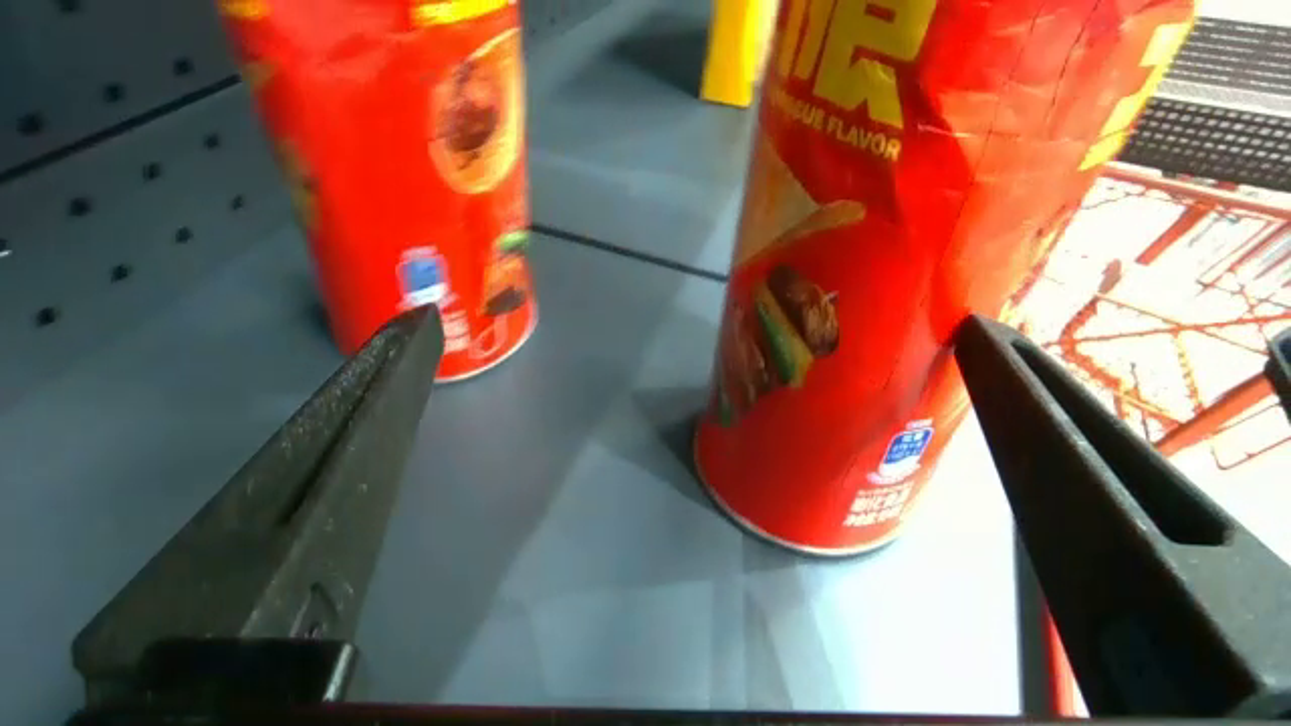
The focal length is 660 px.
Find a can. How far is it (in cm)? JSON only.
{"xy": [949, 111], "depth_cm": 9.9}
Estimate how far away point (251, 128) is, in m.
0.25
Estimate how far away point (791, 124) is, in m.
0.12
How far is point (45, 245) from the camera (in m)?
0.20
